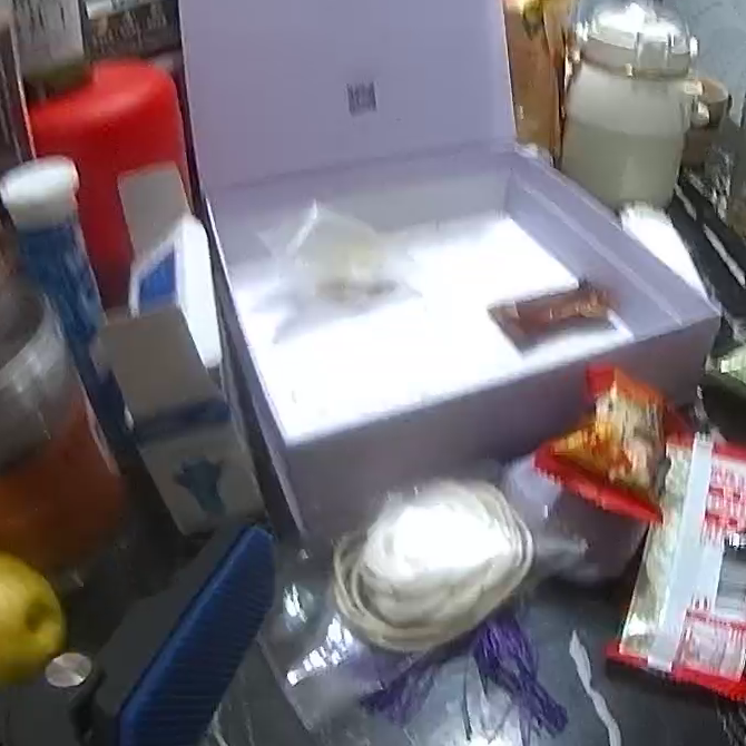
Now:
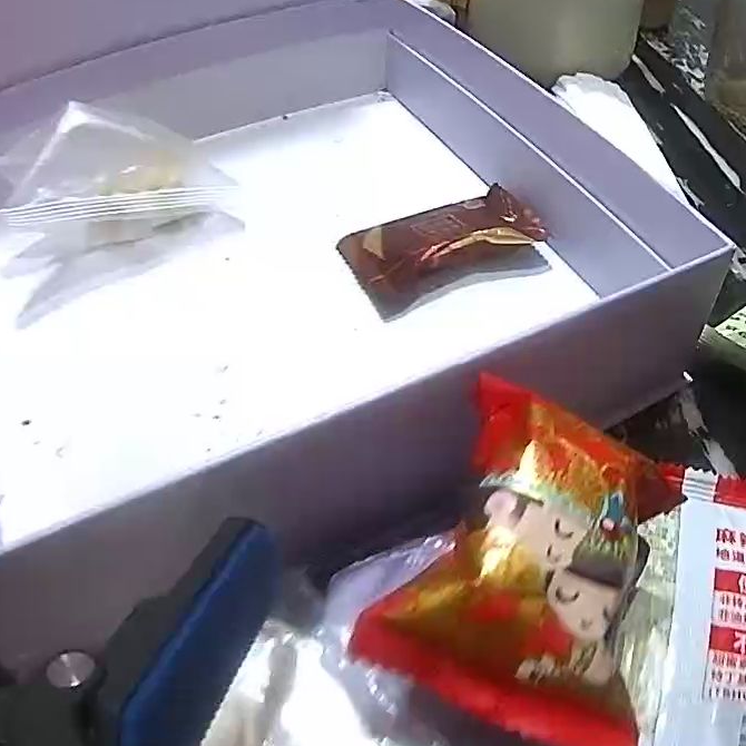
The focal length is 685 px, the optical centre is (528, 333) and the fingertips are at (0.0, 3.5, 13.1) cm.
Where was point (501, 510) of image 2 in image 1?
[602, 405]
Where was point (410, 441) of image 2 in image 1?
[550, 396]
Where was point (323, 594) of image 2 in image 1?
[503, 467]
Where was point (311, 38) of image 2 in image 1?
[460, 174]
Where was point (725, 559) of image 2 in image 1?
[715, 481]
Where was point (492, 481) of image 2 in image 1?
[597, 396]
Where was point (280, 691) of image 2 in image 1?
[482, 503]
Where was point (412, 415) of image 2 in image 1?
[543, 388]
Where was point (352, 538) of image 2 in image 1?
[511, 450]
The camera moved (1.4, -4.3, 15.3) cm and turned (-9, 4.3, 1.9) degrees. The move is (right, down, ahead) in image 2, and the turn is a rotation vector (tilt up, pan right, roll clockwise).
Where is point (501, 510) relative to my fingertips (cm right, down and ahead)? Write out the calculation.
Same point in image 1: (602, 405)
Lens distortion: small
Without the rotation = (602, 405) rotated by (9, -4.3, -1.9) degrees = (551, 295)
Parallax in y = 295 - 510 = -215 px
Pixels from centre = 295 - 333 = -38 px
Depth = (focal length * move down - pixels from centre * move ahead) / parallax = (685 * (-4.3) - (-38) * 15.3) / (-215) = (-2945.5 - (-581.4)) / (-215) = -2364.1 / (-215) = 11.0 cm
Right of the camera = (x - centre x) * depth / focal length = (501 - 528) * 11.0 / 685 = -0.4 cm
Down from the camera = (y - centre y) * depth / focal length = (510 - 333) * 11.0 / 685 = 2.8 cm
Offset = (right, down, depth) - fingertips = (-0.4, 2.8, 11.0) - (0.0, 3.5, 13.1) = (-0.4, -0.7, -2.1) cm
Between the fingers? maybe
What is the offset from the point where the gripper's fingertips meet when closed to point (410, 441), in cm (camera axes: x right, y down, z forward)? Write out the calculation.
Same point in image 1: (550, 396)
Lens distortion: small
Without the rotation = (550, 396) rotated by (9, -4.3, -1.9) degrees = (499, 288)
Parallax in y = 288 - 441 = -153 px
Pixels from centre = 288 - 333 = -45 px
Depth = (focal length * move down - pixels from centre * move ahead) / parallax = (685 * (-4.3) - (-45) * 15.3) / (-153) = (-2945.5 - (-688.5)) / (-153) = -2257 / (-153) = 14.8 cm
Right of the camera = (x - centre x) * depth / focal length = (410 - 528) * 14.8 / 685 = -2.5 cm
Down from the camera = (y - centre y) * depth / focal length = (441 - 333) * 14.8 / 685 = 2.3 cm
Offset = (right, down, depth) - fingertips = (-2.5, 2.3, 14.8) - (0.0, 3.5, 13.1) = (-2.5, -1.2, 1.7) cm
Between the fingers? no
